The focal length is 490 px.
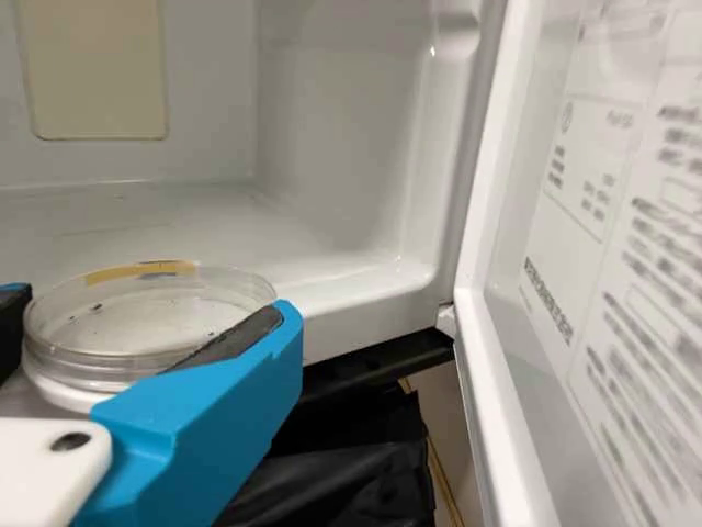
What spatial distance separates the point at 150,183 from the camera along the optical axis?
1.432 ft

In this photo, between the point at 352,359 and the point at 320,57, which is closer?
the point at 352,359

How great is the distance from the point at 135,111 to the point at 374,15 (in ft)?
0.727

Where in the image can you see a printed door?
(527,363)

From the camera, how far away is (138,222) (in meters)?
0.347

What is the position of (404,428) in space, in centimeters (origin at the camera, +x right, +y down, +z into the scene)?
(3.1, 9.5, 28.5)

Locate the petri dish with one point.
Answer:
[144,318]

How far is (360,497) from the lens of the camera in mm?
252

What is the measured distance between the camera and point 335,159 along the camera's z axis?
364mm

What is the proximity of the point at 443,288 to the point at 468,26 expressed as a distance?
0.144 meters

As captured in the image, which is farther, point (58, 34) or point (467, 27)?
point (58, 34)

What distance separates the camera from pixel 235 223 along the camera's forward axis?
1.215 feet

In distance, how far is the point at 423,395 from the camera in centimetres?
31.8

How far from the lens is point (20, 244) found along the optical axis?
0.944 ft

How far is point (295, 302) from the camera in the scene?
0.257 meters

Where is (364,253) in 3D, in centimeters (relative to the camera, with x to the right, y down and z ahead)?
(0.9, -0.6, 32.8)

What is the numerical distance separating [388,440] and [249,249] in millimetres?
146

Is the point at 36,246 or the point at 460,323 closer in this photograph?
the point at 460,323

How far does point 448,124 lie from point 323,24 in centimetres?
15.1
